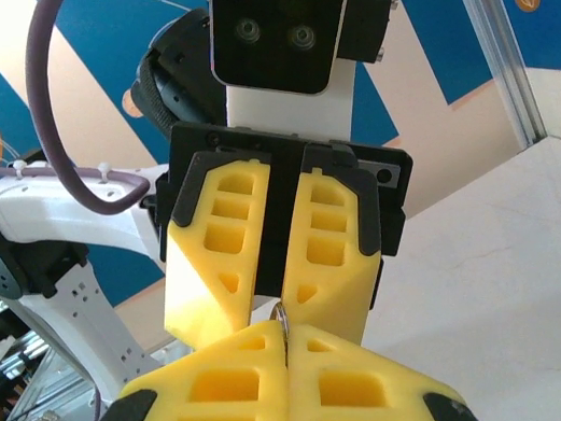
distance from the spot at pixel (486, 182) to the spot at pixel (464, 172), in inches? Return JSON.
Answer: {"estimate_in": 3.7}
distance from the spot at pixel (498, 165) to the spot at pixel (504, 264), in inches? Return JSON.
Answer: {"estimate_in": 13.6}
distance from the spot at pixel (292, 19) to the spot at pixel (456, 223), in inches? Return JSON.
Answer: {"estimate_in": 25.8}
